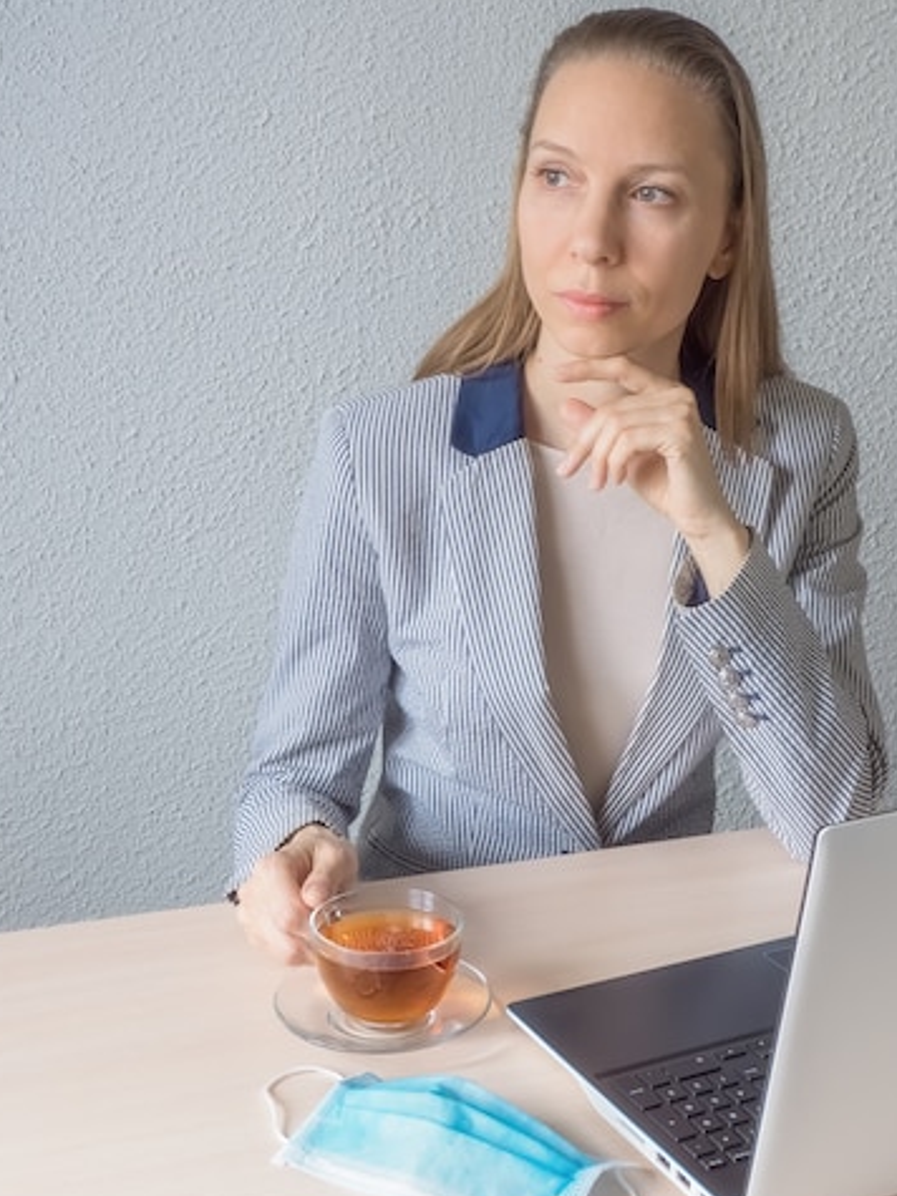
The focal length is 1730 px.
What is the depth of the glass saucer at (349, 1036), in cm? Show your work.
Endpoints: (275, 1013), (492, 1004)
Physical span ≈ 13.4 cm
Apparent span = √((492 − 275)² + (1013 − 1004)²) = 217 px
Depth = focal length × physical span / apparent span = 1730 × 13.4 / 217 = 106.8 cm
